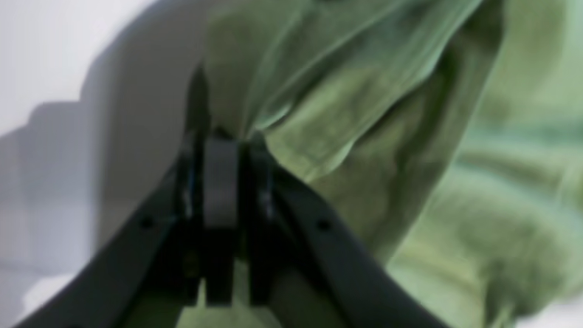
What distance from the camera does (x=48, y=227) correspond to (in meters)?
0.165

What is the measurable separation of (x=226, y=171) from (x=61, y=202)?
4.45 inches

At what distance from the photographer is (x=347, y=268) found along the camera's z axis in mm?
72

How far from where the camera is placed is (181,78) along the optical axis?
0.179 metres

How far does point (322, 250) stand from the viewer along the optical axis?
7.6cm

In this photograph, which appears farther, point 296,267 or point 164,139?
point 164,139

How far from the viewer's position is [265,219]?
89 millimetres

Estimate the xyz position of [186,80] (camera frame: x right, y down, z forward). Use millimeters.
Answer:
(-48, -37, 181)

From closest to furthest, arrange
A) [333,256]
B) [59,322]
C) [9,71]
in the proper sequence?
[59,322], [333,256], [9,71]

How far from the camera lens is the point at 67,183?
0.165 metres

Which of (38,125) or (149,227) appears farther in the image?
(38,125)

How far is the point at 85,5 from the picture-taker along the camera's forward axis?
0.151 meters

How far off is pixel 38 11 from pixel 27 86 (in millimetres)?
28

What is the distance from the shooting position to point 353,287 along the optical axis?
0.223 ft

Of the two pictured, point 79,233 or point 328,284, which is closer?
point 328,284

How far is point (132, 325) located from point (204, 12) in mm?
149

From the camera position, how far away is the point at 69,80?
6.10 inches

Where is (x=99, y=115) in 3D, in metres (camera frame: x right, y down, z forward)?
(-0.082, -0.021, 0.165)

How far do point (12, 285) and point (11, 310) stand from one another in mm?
13

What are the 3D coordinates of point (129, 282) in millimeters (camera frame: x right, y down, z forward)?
(-27, 20, 64)

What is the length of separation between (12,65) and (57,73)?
16 mm

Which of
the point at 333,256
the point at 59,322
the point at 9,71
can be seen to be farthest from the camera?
the point at 9,71

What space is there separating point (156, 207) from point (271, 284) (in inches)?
1.29
